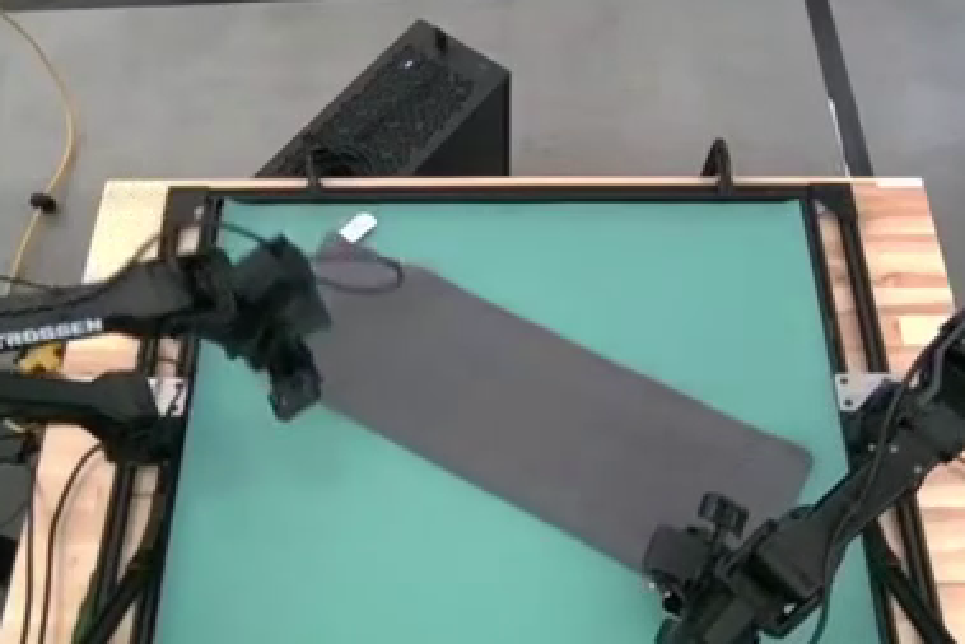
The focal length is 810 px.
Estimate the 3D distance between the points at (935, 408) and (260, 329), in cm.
65.0
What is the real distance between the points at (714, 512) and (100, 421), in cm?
68.5
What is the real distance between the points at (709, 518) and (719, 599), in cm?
14.1
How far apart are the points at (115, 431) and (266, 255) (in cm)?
29.0
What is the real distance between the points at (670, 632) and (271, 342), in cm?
52.9
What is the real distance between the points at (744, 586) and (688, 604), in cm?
14.7
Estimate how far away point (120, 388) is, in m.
0.902
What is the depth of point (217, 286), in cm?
80.6
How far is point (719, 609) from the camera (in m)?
0.761
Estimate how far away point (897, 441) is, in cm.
66.1
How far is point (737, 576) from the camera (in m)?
0.759
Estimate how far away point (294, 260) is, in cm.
84.2
